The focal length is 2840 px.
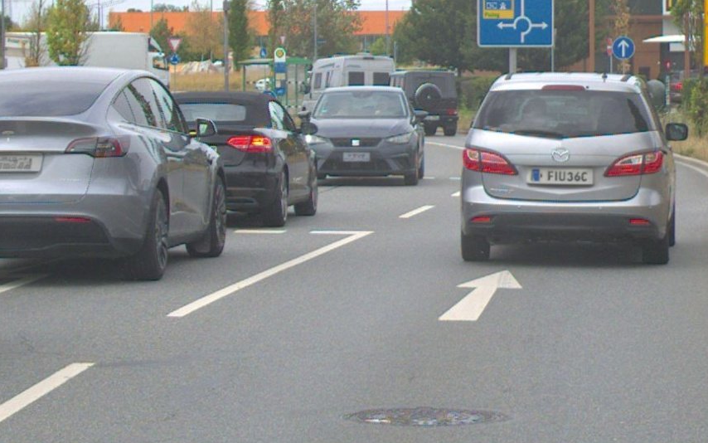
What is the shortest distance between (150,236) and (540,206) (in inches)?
138

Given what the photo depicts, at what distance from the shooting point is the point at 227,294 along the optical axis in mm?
20449

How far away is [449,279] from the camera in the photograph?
2175 centimetres

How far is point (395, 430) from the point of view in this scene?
12439 millimetres

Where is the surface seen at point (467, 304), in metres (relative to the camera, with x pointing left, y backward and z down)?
(-0.78, -19.38, 0.57)

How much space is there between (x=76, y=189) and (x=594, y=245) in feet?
15.9

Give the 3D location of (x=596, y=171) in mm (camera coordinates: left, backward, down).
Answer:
(-1930, -22595, -395)

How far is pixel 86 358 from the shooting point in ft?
51.8

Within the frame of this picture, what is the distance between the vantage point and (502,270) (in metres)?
22.8

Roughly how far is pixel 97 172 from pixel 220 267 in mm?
2767

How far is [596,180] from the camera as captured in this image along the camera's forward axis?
893 inches

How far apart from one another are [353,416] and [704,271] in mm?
10668

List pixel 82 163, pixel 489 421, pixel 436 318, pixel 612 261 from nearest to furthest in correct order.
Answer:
pixel 489 421 → pixel 436 318 → pixel 82 163 → pixel 612 261

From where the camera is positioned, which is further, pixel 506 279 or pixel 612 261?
pixel 612 261

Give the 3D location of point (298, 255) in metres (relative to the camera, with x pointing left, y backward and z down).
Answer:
(0.48, -24.83, 0.29)

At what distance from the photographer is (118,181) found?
20690 mm

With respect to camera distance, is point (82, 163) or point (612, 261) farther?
point (612, 261)

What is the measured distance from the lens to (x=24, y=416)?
13017mm

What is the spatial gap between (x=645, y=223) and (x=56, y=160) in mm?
4809

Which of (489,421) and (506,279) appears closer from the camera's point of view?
(489,421)

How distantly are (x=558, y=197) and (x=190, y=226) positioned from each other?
3.09 m

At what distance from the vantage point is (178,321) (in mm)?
18182

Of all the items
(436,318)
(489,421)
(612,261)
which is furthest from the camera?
(612,261)
